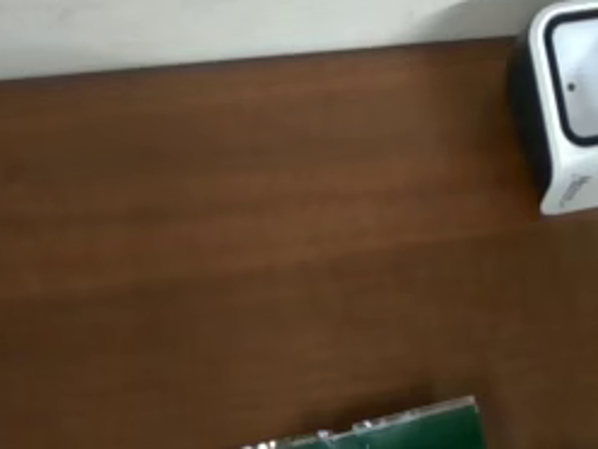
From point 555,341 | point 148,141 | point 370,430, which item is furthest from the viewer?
point 148,141

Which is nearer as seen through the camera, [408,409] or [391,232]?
[408,409]

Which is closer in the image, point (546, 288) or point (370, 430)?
point (370, 430)

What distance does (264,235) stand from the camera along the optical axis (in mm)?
519

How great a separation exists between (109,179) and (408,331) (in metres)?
0.219

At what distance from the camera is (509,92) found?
1.799 ft

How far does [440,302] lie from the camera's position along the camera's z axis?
508 millimetres

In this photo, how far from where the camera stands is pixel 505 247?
1.712 feet

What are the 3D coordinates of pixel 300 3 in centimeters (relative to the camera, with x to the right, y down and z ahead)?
(0.1, -14.4, 50.2)

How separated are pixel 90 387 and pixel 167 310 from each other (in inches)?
2.45

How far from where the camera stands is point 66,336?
495 mm

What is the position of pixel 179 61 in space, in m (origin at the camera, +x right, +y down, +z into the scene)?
(-0.083, -0.116, 0.556)

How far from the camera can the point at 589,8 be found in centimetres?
47.4

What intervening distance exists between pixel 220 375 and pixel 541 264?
221 millimetres

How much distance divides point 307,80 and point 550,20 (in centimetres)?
17.5

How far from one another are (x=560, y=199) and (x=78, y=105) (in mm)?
331

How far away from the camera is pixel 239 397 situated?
19.15 inches

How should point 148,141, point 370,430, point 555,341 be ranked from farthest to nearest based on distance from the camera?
1. point 148,141
2. point 555,341
3. point 370,430

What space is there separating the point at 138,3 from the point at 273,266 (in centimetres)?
18.5

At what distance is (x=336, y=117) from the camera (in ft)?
1.798

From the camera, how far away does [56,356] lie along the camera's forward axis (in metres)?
0.492

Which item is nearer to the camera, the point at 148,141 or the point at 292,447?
the point at 292,447

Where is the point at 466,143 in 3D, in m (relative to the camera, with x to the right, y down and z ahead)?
(0.119, -0.057, 0.545)
